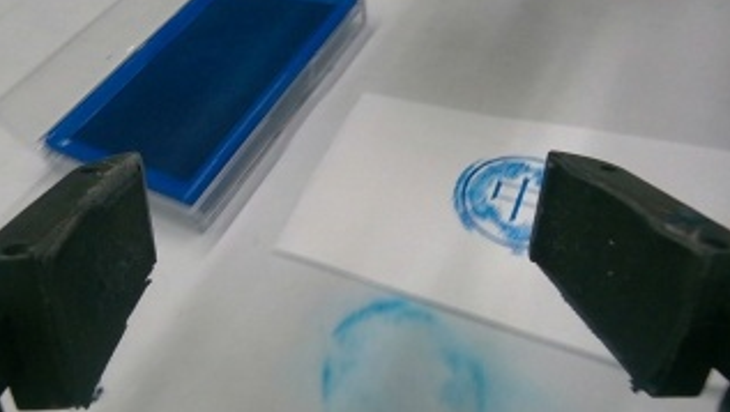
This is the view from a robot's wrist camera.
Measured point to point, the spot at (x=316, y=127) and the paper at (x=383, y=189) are 44 millimeters apart.
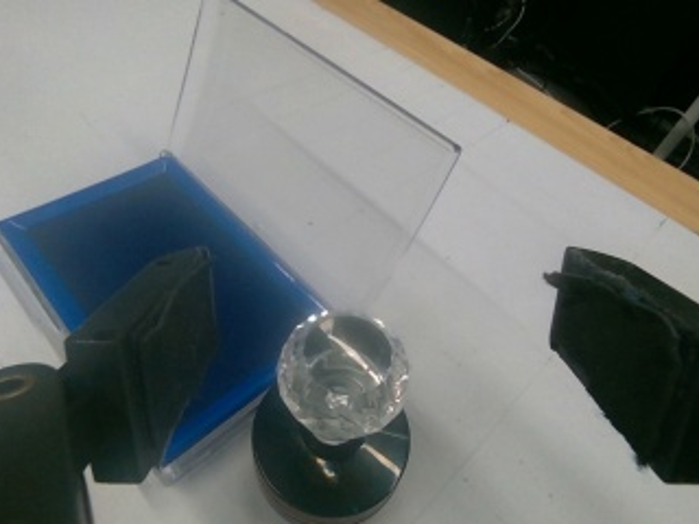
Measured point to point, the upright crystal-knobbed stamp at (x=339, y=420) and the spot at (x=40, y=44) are 344 millimeters apart.
